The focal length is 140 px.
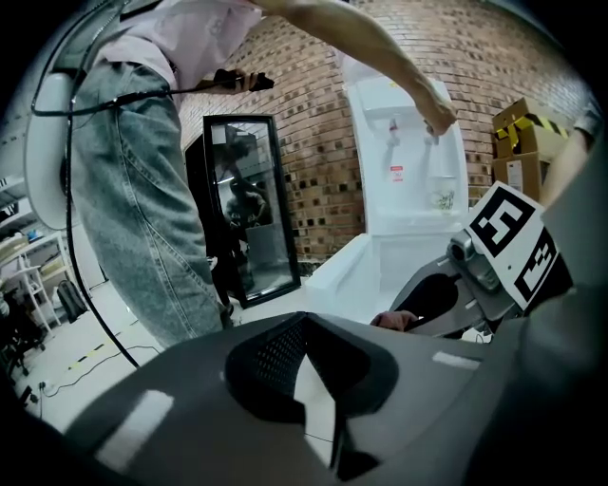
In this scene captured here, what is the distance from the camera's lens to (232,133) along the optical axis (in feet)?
1.913

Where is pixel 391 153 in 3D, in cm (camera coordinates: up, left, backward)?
(24.4, -24.4, -31.8)

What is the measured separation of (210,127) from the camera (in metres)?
0.518

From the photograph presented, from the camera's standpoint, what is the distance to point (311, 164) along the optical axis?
2.558ft

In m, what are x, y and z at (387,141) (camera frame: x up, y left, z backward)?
(0.275, -0.231, -0.311)

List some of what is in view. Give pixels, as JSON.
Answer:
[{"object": "white water dispenser", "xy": [403, 142]}]

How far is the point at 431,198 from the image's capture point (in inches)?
12.21

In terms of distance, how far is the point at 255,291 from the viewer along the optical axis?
30.69 inches

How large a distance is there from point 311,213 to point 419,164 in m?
0.639

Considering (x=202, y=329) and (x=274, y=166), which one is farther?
(x=274, y=166)

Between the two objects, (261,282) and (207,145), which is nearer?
(207,145)

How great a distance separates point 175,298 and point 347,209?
808 mm

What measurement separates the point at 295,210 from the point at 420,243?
2.344 ft

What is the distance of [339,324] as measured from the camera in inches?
3.20

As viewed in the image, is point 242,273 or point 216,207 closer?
point 216,207

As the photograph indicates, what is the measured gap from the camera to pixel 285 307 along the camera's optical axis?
73.1 centimetres

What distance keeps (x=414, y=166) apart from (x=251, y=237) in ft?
2.425

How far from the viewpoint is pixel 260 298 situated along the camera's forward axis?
76.8 centimetres
